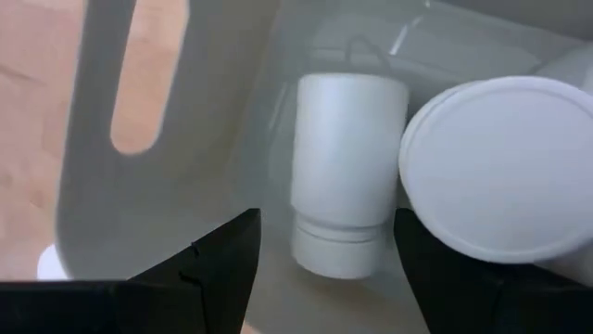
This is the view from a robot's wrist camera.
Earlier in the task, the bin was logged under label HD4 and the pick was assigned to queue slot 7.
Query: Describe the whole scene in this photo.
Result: A wrist or gripper camera looks down into a grey plastic bin holding several white objects, including a cylindrical one and one with a round, flat top. Two black gripper fingers reach in from the bottom of the view. Outside the bin on the left is a light pinkish-tan surface.
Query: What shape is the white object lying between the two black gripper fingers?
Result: It is roughly cylindrical, with a narrow groove near one end.
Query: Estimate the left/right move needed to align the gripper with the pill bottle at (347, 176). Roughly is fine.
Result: Right: 4 millimeters
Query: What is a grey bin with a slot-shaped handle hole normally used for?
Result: Storing and carrying items
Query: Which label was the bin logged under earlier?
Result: The bin was logged under label HD4.
